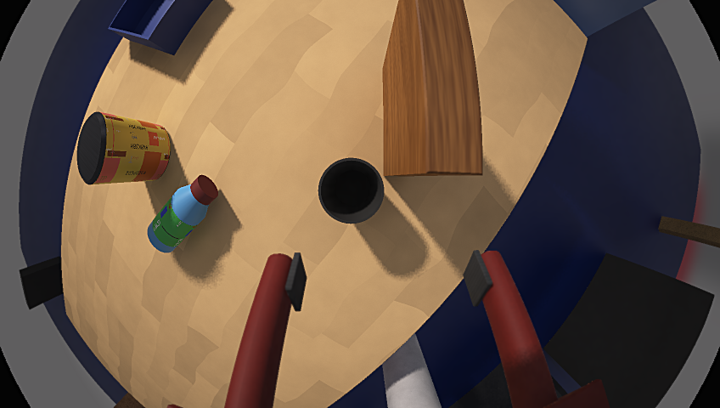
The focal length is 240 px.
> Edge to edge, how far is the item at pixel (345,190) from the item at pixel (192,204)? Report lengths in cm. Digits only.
11.9
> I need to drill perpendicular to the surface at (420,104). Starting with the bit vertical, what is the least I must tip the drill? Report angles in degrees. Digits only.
89
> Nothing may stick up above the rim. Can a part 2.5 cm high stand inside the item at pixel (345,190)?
Yep
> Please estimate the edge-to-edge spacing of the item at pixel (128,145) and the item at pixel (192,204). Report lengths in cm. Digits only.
4.4
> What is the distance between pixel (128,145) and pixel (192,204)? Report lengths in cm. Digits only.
9.8
